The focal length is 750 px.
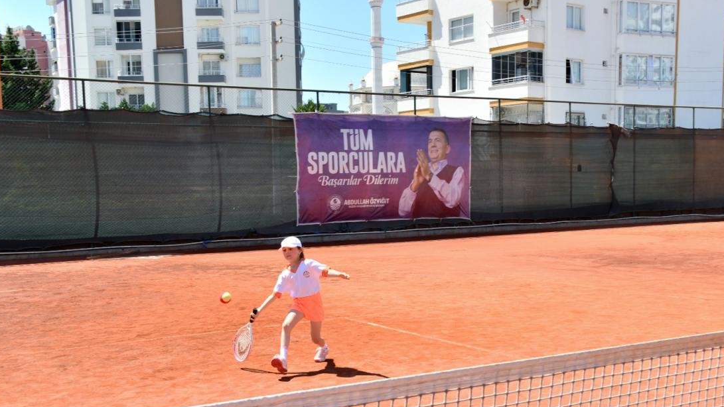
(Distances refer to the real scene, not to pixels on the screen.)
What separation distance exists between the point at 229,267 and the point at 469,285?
427 cm

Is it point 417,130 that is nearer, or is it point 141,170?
point 141,170

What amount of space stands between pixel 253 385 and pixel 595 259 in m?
9.18

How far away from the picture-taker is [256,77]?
5918 centimetres

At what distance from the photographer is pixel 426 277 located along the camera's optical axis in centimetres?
1137

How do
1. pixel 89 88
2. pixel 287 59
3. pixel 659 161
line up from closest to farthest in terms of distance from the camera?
pixel 659 161 → pixel 89 88 → pixel 287 59

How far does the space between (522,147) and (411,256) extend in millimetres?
6684

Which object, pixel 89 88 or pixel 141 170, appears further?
pixel 89 88

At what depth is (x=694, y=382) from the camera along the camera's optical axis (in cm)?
517

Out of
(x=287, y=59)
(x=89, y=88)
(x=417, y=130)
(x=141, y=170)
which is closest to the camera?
(x=141, y=170)

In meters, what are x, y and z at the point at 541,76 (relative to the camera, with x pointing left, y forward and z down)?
(-9.79, 40.65, -6.94)

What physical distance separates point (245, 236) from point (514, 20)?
31081mm

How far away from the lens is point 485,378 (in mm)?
3217

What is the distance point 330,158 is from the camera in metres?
16.8

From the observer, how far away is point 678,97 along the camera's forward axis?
144 feet

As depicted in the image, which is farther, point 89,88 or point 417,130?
point 89,88

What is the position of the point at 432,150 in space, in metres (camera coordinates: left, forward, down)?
(-1.72, 18.15, -1.30)

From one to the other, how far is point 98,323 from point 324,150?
909 cm

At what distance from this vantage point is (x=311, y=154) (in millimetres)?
16485

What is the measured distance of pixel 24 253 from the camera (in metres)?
13.6

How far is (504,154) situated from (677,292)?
9692mm

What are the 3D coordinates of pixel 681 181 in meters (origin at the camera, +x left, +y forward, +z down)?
(-9.45, 21.88, -0.64)

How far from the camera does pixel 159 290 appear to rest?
33.7ft
